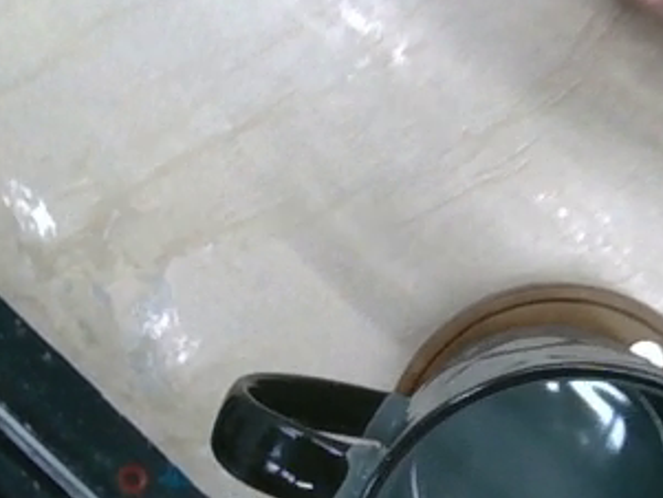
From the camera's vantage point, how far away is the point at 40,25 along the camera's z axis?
302 mm

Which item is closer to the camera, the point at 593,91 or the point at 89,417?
the point at 593,91

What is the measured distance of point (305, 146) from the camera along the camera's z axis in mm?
292

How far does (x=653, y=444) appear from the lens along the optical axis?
22.8 cm

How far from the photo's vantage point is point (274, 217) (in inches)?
11.58

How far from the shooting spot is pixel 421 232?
28.8cm

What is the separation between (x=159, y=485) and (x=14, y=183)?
10.2 centimetres

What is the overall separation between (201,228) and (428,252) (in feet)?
0.225

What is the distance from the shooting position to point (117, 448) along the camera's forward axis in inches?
12.13

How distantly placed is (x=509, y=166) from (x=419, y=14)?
0.167 ft

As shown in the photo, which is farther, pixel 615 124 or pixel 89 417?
pixel 89 417

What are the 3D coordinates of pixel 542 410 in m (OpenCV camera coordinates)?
(0.054, 0.041, 0.237)

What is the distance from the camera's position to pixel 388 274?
290 mm

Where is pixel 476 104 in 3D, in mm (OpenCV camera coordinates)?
(43, -42, 283)

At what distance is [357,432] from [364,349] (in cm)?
9.2

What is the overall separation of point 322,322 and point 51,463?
0.099 metres

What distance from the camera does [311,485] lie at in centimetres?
18.7

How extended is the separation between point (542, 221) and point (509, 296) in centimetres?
3.3

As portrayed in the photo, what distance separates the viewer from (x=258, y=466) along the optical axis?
0.191 metres

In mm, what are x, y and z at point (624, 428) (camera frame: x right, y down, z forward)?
(74, 45, 233)
